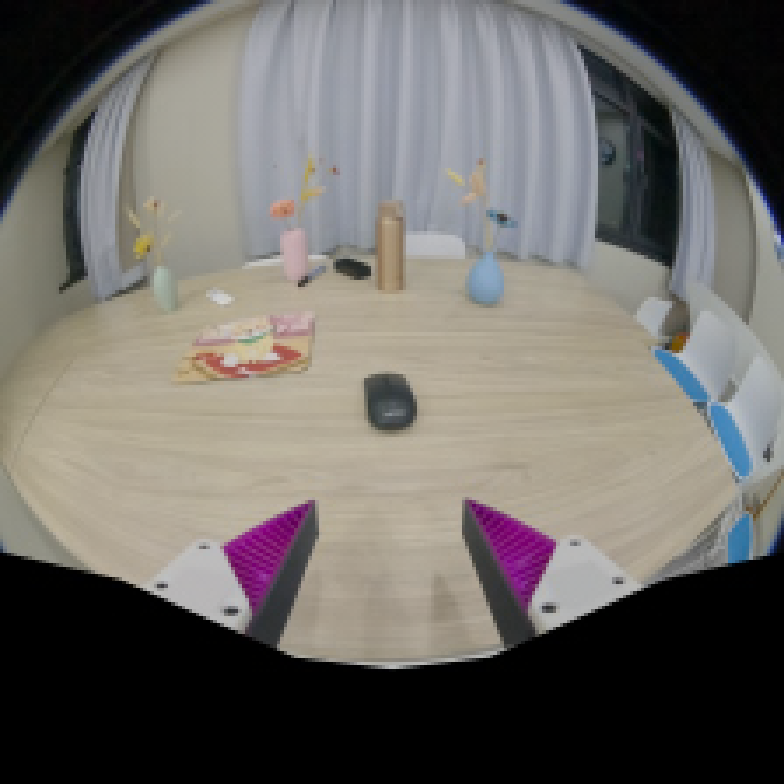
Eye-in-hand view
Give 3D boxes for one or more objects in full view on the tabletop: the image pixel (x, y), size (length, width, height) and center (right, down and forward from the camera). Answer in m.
black computer mouse: [390, 400]; [0.086, 0.056, 0.035]; [-0.003, 0.012, 0.380] m

